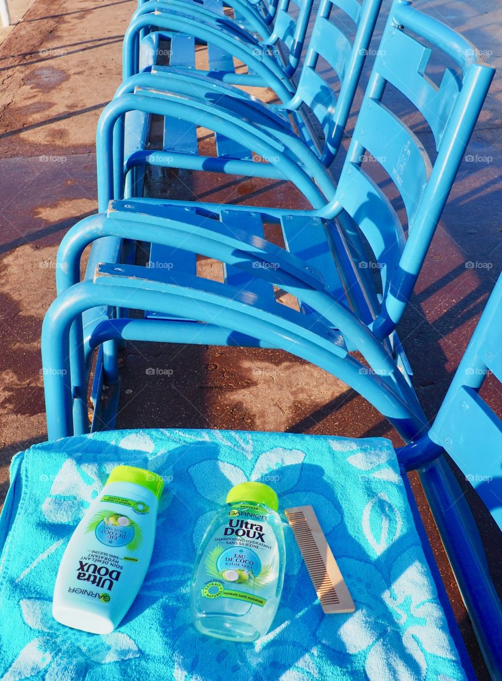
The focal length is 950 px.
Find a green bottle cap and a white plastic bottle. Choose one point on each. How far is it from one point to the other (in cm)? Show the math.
Green bottle cap: at (138, 478), depth: about 84.7 cm
White plastic bottle: at (108, 553), depth: about 78.4 cm
Difference across the image: about 5.5 cm
Depth difference = 84.7 - 78.4 = 6.3 cm
Straight-line distance = sqrt(difference across the image^2 + depth difference^2) = sqrt(5.5^2 + 6.3^2) = 8.4 cm
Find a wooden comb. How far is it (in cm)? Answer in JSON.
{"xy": [319, 561], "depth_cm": 81.3}
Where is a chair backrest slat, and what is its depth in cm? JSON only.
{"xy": [372, 218], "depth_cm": 125.7}
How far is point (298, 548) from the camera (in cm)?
82.1
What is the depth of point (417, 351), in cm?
163.1
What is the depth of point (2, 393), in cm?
152.1
